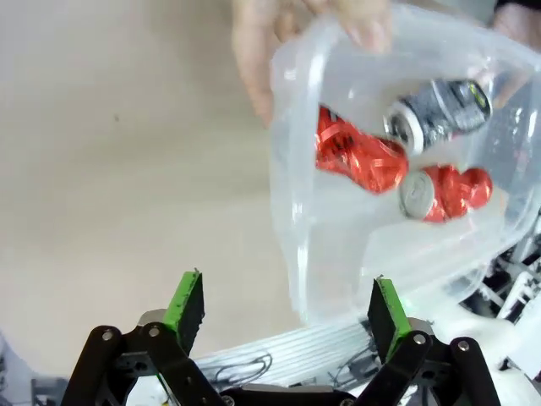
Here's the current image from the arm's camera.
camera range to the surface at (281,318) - 21.1 inches
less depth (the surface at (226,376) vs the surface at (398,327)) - the surface at (398,327)
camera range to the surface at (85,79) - 10.7 inches
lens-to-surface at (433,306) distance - 28.6 inches
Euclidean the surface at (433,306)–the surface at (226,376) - 24.1 inches
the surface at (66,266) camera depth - 14.0 inches
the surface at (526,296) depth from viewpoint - 55.0 inches
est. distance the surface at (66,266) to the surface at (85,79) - 9.9 inches
